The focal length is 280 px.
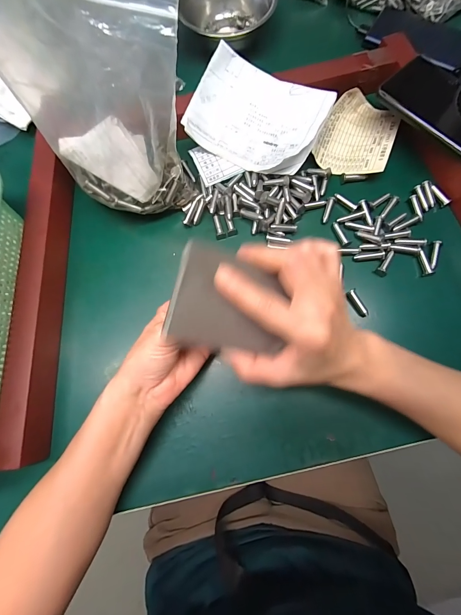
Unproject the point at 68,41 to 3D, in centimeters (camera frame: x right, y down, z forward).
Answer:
(-10.4, -17.2, 17.1)

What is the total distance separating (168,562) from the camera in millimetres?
405

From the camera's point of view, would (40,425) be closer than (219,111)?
Yes

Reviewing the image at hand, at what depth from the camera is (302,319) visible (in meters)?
0.182

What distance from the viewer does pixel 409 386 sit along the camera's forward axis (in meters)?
0.224

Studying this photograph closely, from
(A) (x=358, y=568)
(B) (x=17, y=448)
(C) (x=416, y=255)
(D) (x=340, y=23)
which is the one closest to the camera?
(B) (x=17, y=448)

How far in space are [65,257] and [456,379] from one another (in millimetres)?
397

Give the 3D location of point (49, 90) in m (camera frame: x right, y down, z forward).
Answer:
(-0.137, -0.165, 0.206)

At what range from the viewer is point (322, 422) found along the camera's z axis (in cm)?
27.0

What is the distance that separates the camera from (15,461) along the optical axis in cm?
24.5

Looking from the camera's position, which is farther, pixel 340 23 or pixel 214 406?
pixel 340 23

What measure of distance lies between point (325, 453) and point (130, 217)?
0.327 metres

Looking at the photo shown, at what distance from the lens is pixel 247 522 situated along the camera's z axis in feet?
1.291

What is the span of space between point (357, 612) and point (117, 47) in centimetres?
50.2

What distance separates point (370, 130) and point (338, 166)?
68 mm

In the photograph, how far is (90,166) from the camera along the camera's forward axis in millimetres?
273

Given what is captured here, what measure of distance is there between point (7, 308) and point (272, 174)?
30.5cm

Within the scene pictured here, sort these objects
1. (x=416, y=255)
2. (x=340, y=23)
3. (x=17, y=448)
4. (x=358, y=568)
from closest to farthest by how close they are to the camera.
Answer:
1. (x=17, y=448)
2. (x=416, y=255)
3. (x=358, y=568)
4. (x=340, y=23)

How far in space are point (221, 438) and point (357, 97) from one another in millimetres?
410

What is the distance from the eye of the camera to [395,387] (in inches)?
8.77

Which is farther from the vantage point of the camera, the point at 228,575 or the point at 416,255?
the point at 228,575

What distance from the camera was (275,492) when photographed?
0.447 metres

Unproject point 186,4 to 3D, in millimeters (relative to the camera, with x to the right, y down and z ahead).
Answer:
(-58, -399, 344)
